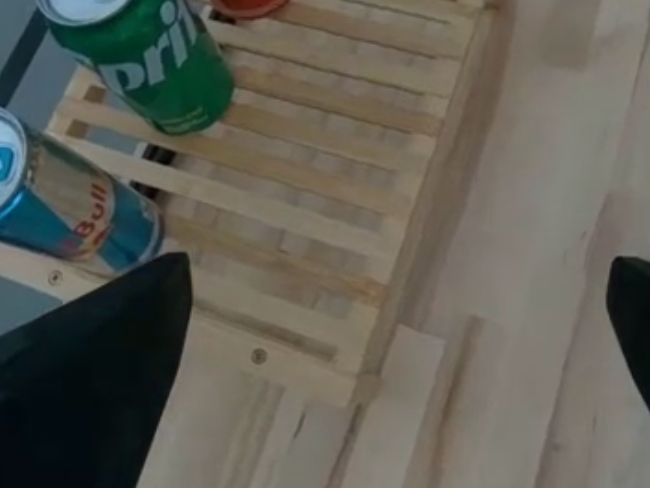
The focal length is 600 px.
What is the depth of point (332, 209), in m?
0.36
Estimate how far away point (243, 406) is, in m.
0.49
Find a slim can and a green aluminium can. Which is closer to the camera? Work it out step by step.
Slim can: at (2, 183), depth: about 23.8 cm
Green aluminium can: at (113, 6), depth: about 27.1 cm
Compare the depths: 23.8 < 27.1
Answer: slim can
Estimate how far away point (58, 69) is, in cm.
161.2
